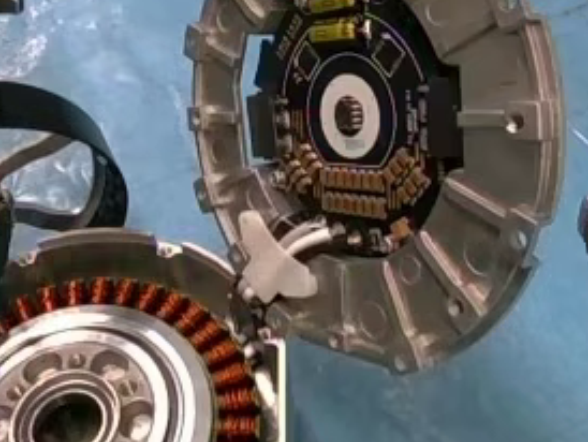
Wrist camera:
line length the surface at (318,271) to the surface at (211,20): 6 cm
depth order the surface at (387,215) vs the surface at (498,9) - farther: the surface at (387,215)
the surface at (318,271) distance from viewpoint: 17 cm
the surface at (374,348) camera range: 15 cm
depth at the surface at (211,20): 18 cm
